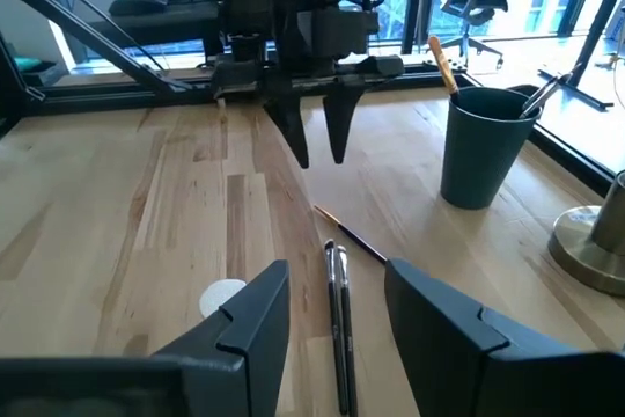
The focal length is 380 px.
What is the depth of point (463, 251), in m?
0.348
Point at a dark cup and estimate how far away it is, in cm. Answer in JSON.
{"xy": [487, 133], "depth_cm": 33.1}
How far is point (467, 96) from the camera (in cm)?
36.9
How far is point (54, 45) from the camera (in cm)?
300.1
